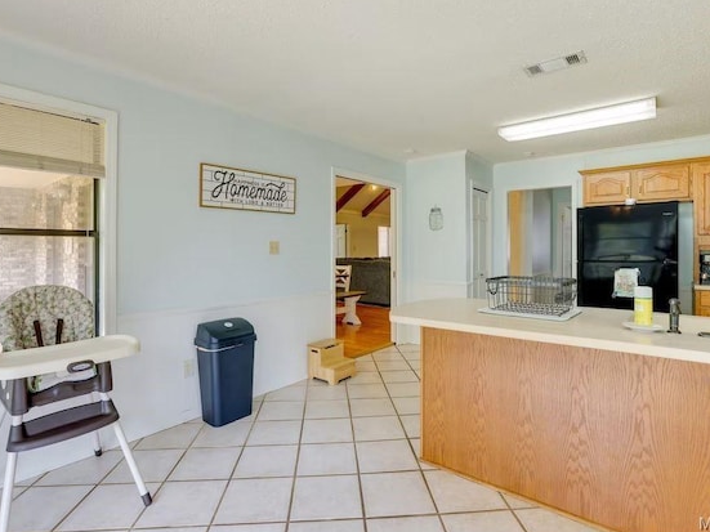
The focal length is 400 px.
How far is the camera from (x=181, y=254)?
111 inches

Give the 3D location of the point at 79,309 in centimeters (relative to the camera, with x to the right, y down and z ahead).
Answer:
(-144, 23, 215)

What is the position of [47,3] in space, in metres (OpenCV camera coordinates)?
(-1.39, -1.19, 1.85)

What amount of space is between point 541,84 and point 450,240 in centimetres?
217

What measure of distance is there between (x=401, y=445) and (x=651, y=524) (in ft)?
4.18

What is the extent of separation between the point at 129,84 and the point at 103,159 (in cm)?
52

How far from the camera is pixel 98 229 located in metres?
2.49

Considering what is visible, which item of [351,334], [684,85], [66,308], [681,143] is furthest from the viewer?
[351,334]

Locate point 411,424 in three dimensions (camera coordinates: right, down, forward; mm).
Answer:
(395, 1092, 2733)

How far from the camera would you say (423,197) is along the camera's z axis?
15.7ft

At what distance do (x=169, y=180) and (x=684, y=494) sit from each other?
3178 mm

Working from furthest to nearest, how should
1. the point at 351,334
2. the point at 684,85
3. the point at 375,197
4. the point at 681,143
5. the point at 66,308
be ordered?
the point at 375,197 → the point at 351,334 → the point at 681,143 → the point at 684,85 → the point at 66,308

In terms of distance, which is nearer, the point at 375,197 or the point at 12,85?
the point at 12,85

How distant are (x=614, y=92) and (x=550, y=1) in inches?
51.8

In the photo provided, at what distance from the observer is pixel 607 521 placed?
164cm

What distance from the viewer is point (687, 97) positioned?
2.74 m

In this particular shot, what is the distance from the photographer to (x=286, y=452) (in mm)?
2401

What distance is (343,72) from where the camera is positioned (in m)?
2.48

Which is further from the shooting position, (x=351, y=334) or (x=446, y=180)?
(x=351, y=334)

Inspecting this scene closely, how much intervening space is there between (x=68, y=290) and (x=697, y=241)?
197 inches

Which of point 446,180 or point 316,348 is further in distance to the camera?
point 446,180

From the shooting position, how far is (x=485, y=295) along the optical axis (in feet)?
16.7

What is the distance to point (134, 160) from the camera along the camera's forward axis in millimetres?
2586
